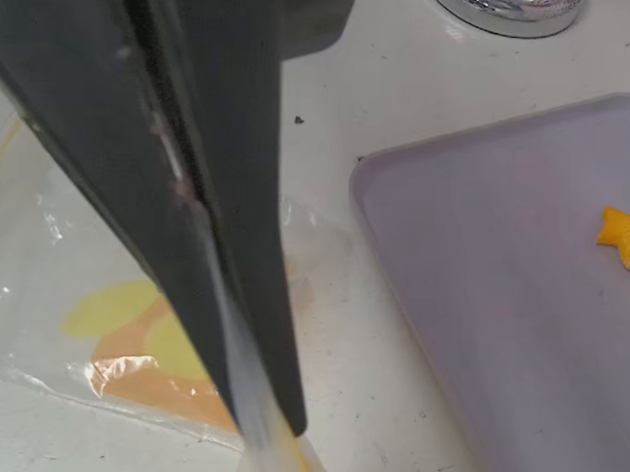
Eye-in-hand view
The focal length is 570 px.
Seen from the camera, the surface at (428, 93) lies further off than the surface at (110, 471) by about 20.1 cm.
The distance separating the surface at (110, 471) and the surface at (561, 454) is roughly 23.6 cm.
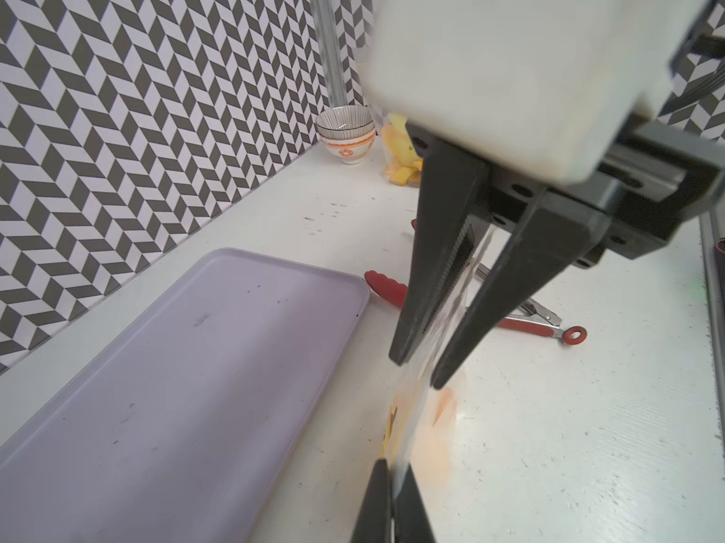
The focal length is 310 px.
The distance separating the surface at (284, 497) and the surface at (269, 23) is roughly 70.9 cm.
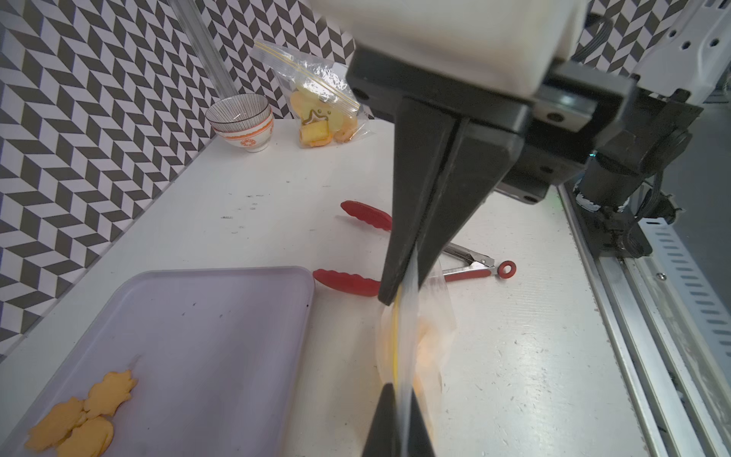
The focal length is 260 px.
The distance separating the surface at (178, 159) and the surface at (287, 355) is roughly 50.3 cm.
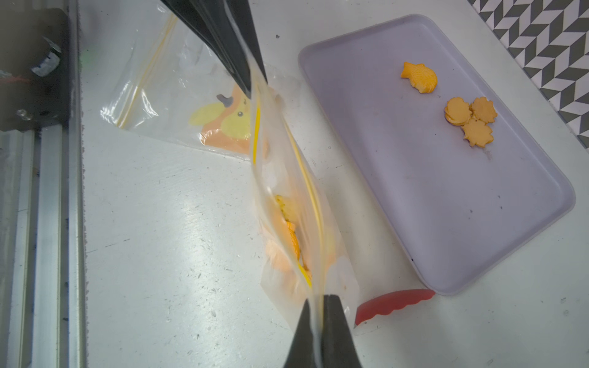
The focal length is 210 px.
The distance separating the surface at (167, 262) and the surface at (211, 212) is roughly 6.6 cm.
